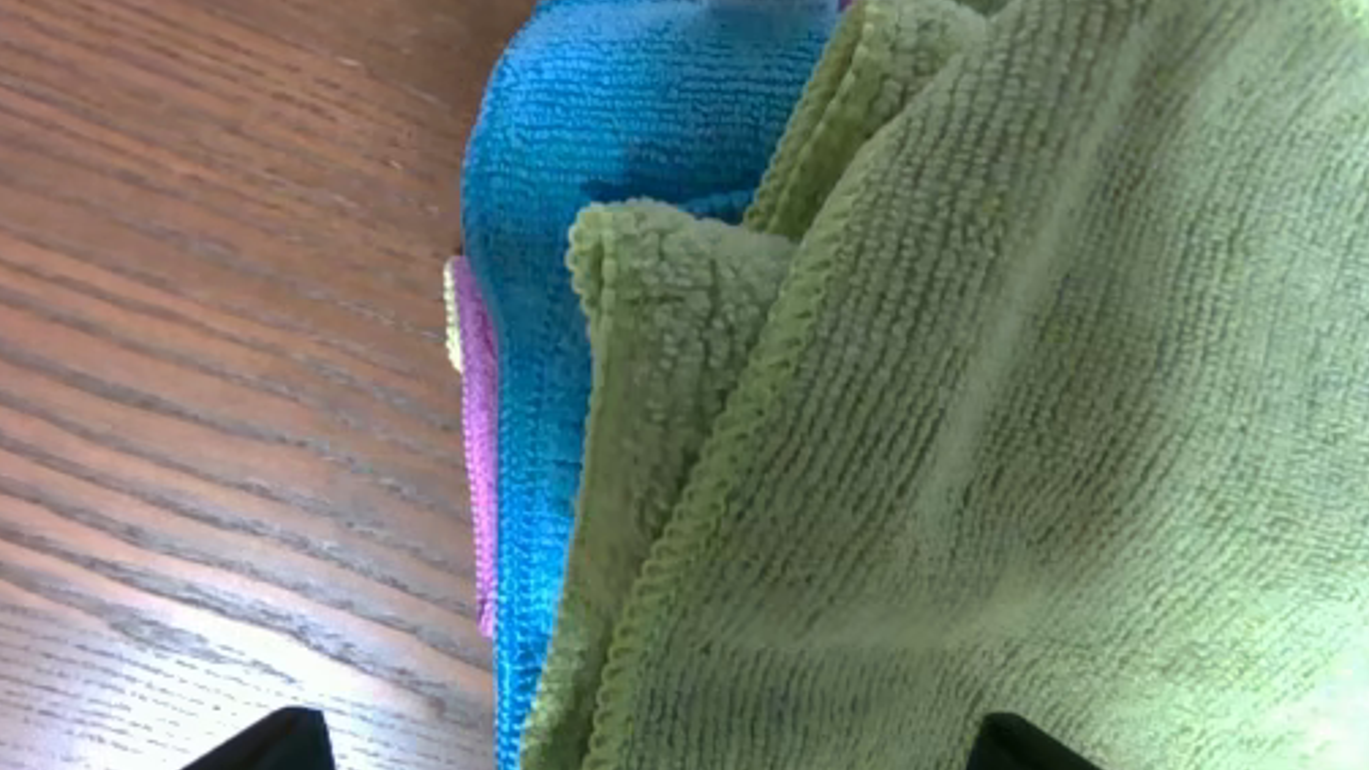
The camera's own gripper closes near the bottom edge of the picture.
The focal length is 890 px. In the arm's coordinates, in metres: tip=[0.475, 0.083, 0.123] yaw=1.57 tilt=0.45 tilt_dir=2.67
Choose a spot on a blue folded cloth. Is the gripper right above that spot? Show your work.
Blue folded cloth: pixel (529, 300)
Where the gripper would land: (603, 701)
Gap right in the image: about -0.007 m
Gap up in the image: about 0.053 m
Image right, in the arm's axes = (cos(yaw), sin(yaw)) = (cos(1.57), sin(1.57)) = (0.001, 1.000)
Image up, in the arm's axes = (-sin(yaw), cos(yaw)) = (-1.000, 0.001)
Move = gap right * image right + gap up * image up = -0.007 * (0.001, 1.000) + 0.053 * (-1.000, 0.001) = (-0.053, -0.007) m
Goal = tip + move = (0.475, 0.083) + (-0.053, -0.007) = (0.422, 0.076) m
Length of the move = sqrt((-0.053)^2 + (-0.007)^2) = 0.053 m
Lined up (within 0.02 m)? 0.053 >= 0.02, so no
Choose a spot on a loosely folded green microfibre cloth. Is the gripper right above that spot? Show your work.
Loosely folded green microfibre cloth: pixel (1070, 442)
Where the gripper would land: (603, 701)
Gap right in the image: about 0.055 m
Gap up in the image: about 0.033 m
Image right, in the arm's axes = (cos(yaw), sin(yaw)) = (cos(1.57), sin(1.57)) = (0.001, 1.000)
Image up, in the arm's axes = (-sin(yaw), cos(yaw)) = (-1.000, 0.001)
Move = gap right * image right + gap up * image up = 0.055 * (0.001, 1.000) + 0.033 * (-1.000, 0.001) = (-0.033, 0.055) m
Goal = tip + move = (0.475, 0.083) + (-0.033, 0.055) = (0.442, 0.138) m
Length of the move = sqrt((-0.033)^2 + 0.055^2) = 0.064 m
Lined up (within 0.02 m)? 0.064 >= 0.02, so no
